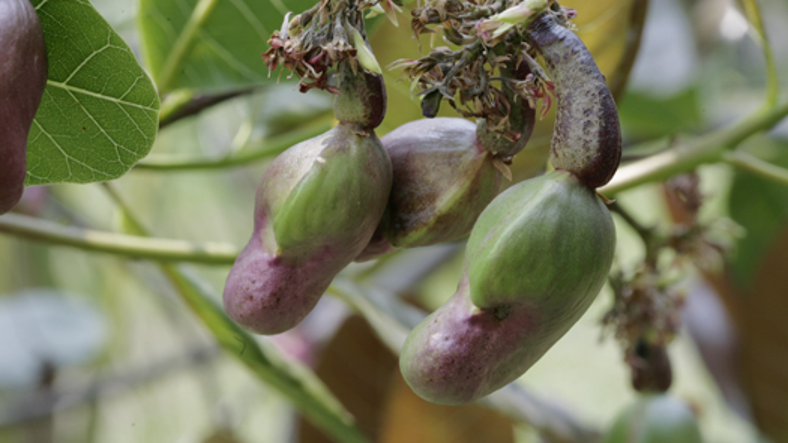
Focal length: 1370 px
The cluster of cashew fruit @ column 446, row 204 has a depth from the camera of 9.1 in.
The estimated depth of the green cashew apple @ column 514, row 289 from the camera is 8.1 in.
The range from the camera to the spot at column 584, row 206 is 8.2 in.
The scene depth at the spot at column 557, row 192 is 8.2 in.
